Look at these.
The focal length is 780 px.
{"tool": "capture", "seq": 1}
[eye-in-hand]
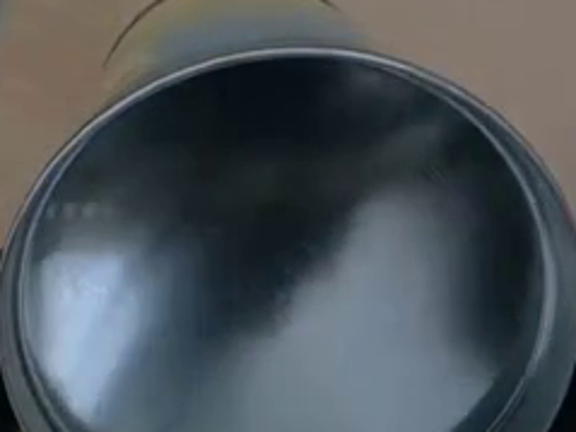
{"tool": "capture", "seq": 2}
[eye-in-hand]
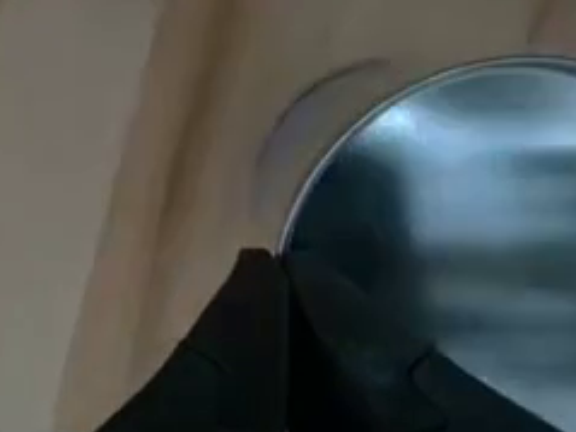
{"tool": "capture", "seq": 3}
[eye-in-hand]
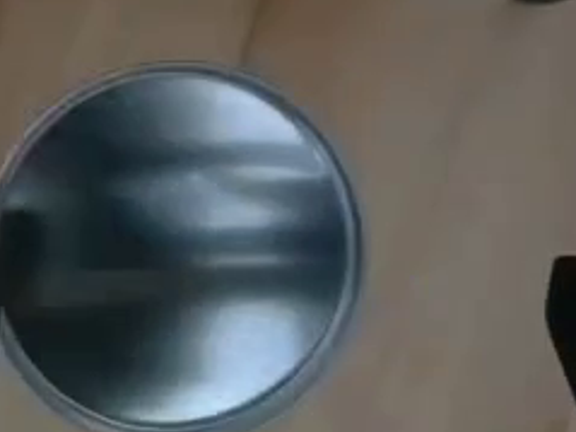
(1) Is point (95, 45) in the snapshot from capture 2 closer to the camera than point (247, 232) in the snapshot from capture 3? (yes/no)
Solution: No
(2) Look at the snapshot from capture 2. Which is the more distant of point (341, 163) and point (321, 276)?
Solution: Point (341, 163)
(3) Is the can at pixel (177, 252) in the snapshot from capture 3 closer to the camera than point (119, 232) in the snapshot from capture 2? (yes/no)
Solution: Yes
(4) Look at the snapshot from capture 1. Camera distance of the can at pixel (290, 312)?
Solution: 0.097 meters
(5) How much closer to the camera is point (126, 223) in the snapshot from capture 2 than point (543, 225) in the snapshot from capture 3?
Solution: 0.056 meters
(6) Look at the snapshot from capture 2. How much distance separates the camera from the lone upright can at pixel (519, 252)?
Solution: 0.133 meters
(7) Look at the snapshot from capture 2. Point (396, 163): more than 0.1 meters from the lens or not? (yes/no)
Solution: Yes
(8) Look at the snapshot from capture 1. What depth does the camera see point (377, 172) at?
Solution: 0.092 meters
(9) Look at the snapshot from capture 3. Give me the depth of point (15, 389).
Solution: 0.222 meters
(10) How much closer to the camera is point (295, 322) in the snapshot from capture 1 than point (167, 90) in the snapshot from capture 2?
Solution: 0.103 meters
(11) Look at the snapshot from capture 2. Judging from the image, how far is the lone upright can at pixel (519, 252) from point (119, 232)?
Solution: 0.110 meters
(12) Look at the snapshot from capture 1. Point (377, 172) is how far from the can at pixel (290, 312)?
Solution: 0.020 meters
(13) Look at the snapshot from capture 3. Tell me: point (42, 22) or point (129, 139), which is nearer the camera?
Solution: Point (129, 139)
